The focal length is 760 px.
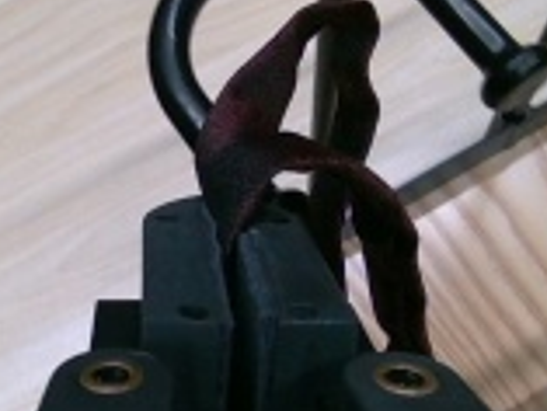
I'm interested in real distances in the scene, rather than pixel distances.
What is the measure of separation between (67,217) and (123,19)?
114 millimetres

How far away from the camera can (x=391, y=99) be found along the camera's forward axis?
0.356 m

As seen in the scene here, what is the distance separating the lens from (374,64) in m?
0.365

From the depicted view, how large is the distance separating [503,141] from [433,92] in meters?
0.050

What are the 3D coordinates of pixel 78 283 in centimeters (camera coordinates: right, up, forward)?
(-8.5, -3.4, 32.1)

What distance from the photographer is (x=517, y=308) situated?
0.297 metres

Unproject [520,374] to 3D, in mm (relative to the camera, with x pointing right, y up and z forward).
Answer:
(89, -62, 285)

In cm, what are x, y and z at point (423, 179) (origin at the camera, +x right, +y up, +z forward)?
(5.7, 0.9, 30.7)

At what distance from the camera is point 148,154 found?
0.350 m

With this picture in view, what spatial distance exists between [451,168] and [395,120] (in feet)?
0.154

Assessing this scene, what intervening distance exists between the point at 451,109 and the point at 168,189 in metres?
0.130

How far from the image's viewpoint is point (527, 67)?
0.128m

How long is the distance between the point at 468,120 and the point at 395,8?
70 millimetres

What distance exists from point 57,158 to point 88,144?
0.053 ft

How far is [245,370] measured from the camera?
0.090 metres

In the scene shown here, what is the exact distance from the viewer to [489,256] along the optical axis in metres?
0.307

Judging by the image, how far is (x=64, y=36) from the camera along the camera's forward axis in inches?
15.17

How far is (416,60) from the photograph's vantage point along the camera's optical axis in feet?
1.200
